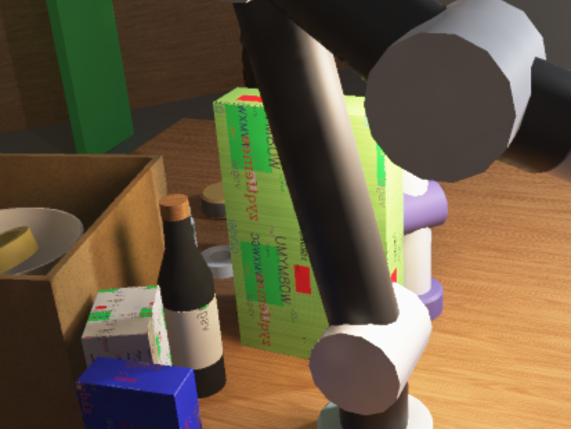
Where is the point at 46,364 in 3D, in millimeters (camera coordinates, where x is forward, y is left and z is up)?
(787, 225, -142)

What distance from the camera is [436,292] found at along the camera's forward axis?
1026 millimetres

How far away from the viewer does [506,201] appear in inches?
52.33

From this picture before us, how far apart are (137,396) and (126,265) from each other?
252mm

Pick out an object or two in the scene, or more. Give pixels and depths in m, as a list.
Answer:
- bottle (190,300): 0.873 m

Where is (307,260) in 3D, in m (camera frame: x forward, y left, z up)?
(0.916, -0.025, -0.051)

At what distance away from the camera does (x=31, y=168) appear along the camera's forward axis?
1.042 metres

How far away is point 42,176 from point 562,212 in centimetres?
77.1

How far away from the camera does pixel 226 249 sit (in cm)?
120.7

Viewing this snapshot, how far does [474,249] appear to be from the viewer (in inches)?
46.89

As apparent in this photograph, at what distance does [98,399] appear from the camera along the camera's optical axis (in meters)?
0.694

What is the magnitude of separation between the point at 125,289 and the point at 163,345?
67 mm

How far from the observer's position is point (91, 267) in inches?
32.45

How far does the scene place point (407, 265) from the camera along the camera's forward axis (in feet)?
3.304
